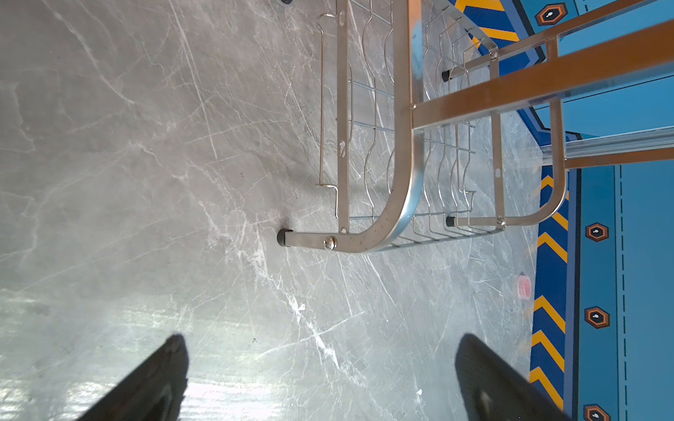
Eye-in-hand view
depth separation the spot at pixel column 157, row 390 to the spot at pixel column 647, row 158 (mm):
224
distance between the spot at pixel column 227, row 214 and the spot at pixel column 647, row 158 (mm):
422
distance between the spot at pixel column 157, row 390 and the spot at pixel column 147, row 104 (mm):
190
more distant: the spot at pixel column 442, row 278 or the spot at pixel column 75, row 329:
spot at pixel column 442, row 278
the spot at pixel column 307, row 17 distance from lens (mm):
285
